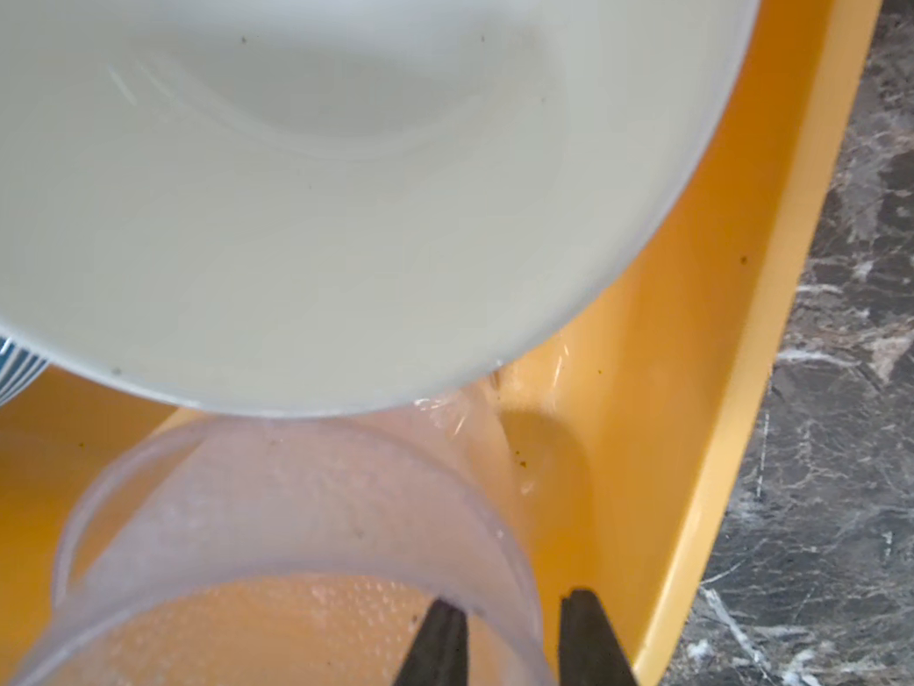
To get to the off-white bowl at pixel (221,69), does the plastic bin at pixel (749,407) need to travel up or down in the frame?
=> up
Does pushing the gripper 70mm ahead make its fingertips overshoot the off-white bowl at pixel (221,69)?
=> yes
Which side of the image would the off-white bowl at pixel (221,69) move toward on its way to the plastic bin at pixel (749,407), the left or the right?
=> right
